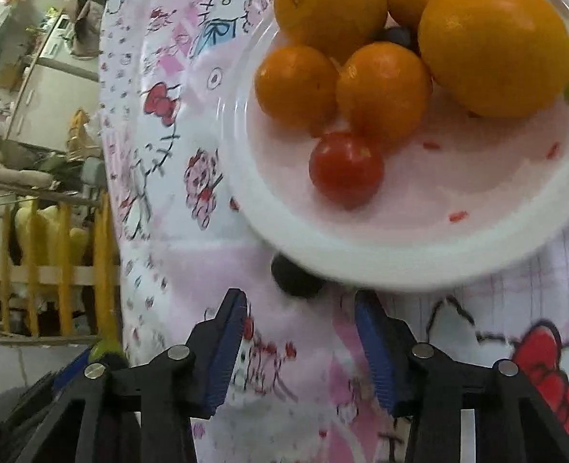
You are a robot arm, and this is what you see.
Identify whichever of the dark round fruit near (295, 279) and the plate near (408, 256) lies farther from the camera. The dark round fruit
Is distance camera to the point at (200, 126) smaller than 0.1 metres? No
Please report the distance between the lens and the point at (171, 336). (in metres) 0.187 metres
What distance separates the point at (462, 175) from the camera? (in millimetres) 101 millimetres
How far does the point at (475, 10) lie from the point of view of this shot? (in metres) 0.059 metres
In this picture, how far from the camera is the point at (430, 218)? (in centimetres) 10.4 centimetres
